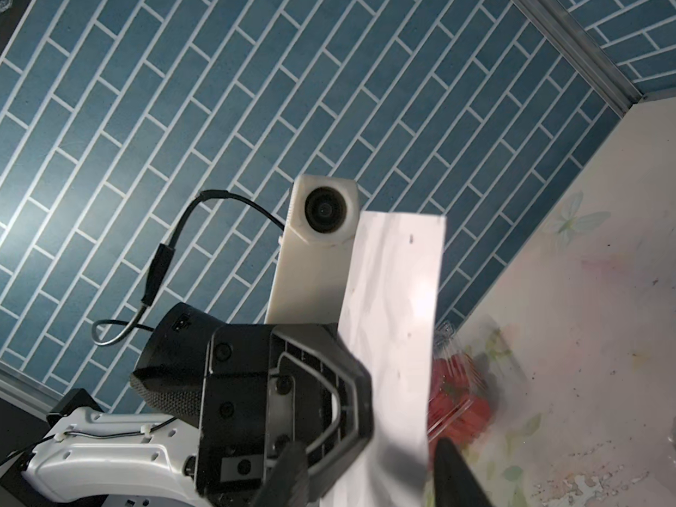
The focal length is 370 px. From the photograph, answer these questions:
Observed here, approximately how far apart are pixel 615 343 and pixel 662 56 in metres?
0.429

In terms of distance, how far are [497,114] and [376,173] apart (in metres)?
0.237

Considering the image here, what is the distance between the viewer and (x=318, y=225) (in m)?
0.182

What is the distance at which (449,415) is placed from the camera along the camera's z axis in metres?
0.473

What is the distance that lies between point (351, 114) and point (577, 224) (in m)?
0.393

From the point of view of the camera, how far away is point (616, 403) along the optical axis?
1.142 feet

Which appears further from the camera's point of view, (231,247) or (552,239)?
(231,247)

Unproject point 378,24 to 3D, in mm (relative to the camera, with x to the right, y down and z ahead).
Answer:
(69, -349, 590)

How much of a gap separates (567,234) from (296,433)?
0.539 meters

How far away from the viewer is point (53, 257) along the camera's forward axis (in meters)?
0.647

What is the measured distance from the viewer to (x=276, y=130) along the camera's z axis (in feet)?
2.032

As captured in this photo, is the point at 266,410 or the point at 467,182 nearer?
the point at 266,410

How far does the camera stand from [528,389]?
0.450 m

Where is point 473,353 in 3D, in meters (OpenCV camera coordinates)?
(0.218, 0.148, 0.577)

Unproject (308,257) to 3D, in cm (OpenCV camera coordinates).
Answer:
(-1.4, 0.2, 18.3)

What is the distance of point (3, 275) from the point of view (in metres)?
0.650

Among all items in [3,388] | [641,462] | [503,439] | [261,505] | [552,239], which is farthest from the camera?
[3,388]

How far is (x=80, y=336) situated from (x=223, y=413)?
65.1cm

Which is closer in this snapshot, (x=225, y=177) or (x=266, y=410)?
(x=266, y=410)

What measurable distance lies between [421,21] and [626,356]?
53.4 cm

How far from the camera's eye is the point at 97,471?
1.070ft

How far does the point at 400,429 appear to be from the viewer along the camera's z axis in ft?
0.333

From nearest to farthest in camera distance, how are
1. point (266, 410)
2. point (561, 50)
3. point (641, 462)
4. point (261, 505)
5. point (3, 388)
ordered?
point (261, 505), point (266, 410), point (641, 462), point (561, 50), point (3, 388)
